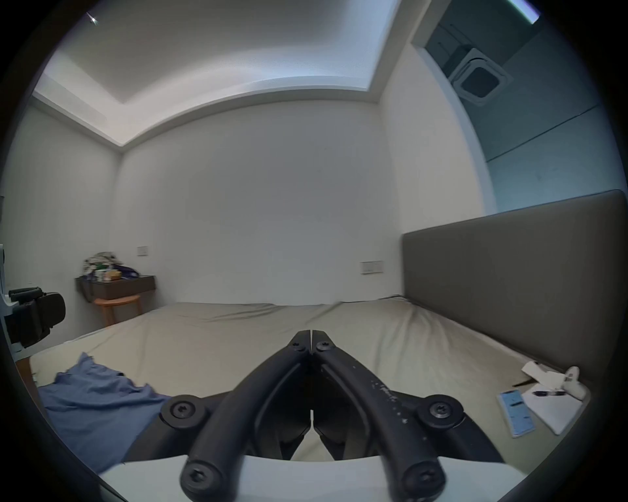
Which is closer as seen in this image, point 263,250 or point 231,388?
point 231,388

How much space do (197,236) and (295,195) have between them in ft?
2.982

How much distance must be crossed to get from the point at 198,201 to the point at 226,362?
4.490 feet

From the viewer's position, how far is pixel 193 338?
2.402 feet

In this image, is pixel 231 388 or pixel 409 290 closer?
pixel 231 388

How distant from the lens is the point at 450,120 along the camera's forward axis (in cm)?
63.5

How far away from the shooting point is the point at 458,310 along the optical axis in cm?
69.5

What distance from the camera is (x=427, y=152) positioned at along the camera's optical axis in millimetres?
927

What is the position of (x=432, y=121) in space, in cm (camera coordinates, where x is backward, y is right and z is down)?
(-78.2, 70.7, -78.0)

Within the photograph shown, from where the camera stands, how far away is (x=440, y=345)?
0.568m

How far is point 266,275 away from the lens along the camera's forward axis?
1.388m

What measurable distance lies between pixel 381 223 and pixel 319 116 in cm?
112.6

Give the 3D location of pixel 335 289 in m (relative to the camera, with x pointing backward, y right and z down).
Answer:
(-1.391, 0.159, 0.291)

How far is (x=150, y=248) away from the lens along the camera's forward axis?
4.495ft

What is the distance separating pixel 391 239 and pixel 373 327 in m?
0.788

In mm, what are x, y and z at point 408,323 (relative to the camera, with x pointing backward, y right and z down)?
(-841, 487, 375)

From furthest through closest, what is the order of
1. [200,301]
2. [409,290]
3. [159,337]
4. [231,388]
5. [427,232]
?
[200,301]
[409,290]
[427,232]
[159,337]
[231,388]

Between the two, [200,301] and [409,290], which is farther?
[200,301]

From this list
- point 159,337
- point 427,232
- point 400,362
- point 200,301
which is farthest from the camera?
point 200,301

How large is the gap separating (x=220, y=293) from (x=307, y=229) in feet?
2.896

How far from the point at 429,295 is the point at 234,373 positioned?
3.565 ft

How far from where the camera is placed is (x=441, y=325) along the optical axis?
2.399 feet

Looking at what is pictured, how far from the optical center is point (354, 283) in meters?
1.392
